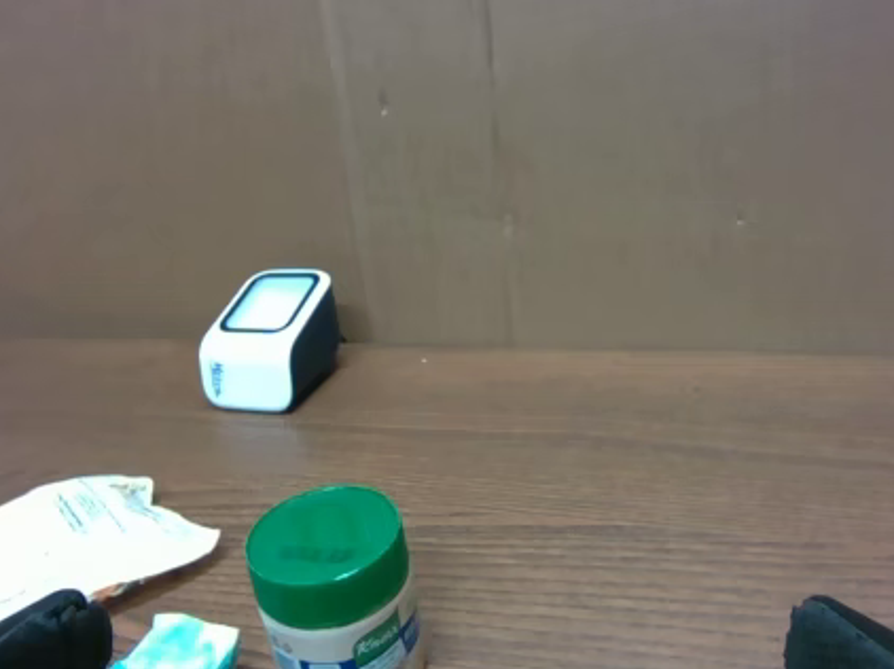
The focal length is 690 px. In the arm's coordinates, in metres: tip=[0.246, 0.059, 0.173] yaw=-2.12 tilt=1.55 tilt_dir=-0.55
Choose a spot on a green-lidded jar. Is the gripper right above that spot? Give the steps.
Green-lidded jar: pixel (327, 551)
Where the gripper would land: below the picture
Error right in the picture ≈ -0.065 m
Error up in the picture ≈ 0.147 m
Picture right, in the arm's axes = (cos(yaw), sin(yaw)) = (cos(-2.12), sin(-2.12)) = (-0.522, -0.853)
Picture up, in the arm's axes = (-sin(yaw), cos(yaw)) = (0.853, -0.522)
Move = error right × picture right + error up × picture up = -0.065 × (-0.522, -0.853) + 0.147 × (0.853, -0.522) = (0.159, -0.021) m
Goal = tip + move = (0.246, 0.059) + (0.159, -0.021) = (0.405, 0.038) m
Distance to move = √(0.159² + (-0.021)²) = 0.160 m
Lined up (within 0.02 m)? 0.160 ≥ 0.02, so no
